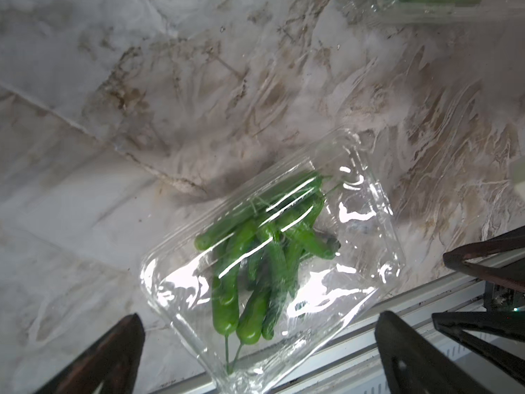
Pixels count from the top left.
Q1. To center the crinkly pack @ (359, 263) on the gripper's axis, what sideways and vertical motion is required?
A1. 4.4 inches to the right, 4.1 inches down

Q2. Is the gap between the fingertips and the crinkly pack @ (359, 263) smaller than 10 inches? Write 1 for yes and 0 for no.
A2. 1

